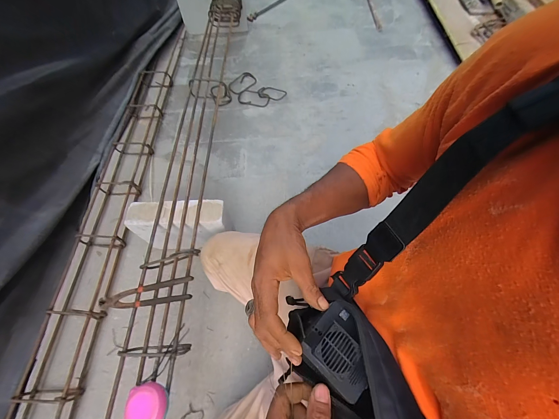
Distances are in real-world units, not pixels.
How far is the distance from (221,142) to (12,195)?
0.717 metres

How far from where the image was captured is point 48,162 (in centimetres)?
95.1

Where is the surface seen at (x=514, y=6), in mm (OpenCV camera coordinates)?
(1165, -1006, 1285)

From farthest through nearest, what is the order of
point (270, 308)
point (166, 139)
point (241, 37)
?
point (241, 37) → point (166, 139) → point (270, 308)

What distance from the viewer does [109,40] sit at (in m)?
1.141

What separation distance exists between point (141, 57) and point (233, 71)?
16.59 inches

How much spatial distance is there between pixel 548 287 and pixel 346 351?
7.08 inches

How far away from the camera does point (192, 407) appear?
26.51 inches

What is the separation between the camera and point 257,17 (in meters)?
1.487

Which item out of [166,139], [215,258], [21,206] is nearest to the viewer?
[215,258]

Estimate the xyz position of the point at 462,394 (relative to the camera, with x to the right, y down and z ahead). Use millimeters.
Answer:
(146, 147, 207)

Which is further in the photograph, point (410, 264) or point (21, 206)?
point (21, 206)

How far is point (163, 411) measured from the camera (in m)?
0.484

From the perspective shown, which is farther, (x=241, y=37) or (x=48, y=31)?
(x=241, y=37)

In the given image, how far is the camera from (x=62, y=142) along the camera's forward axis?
100.8 cm

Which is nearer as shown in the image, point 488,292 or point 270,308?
point 488,292

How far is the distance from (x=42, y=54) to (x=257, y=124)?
795 mm

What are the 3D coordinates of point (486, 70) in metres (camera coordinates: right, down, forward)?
(0.172, -0.115, 0.215)

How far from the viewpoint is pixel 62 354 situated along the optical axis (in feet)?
2.457

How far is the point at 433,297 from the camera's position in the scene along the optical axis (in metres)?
0.255

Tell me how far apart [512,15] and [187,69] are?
1633mm

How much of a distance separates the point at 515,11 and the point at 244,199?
1631 mm

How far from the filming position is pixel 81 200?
1059mm
